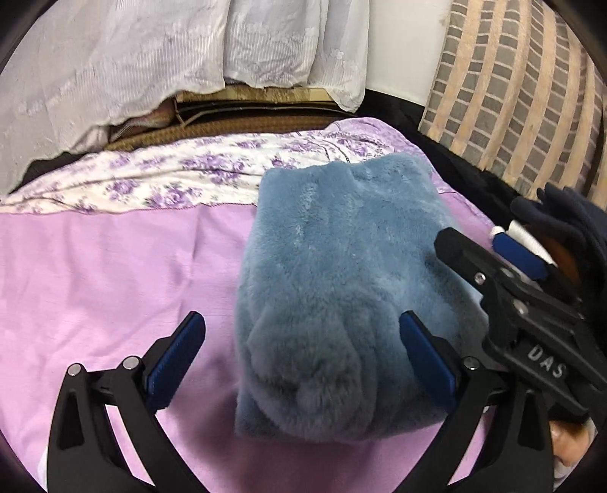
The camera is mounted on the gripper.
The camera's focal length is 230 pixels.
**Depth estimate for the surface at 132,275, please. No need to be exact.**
0.18 meters from the camera.

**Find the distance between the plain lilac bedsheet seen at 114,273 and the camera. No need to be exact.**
About 0.17 meters from the camera.

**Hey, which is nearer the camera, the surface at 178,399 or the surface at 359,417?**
Pretty sure it's the surface at 359,417.

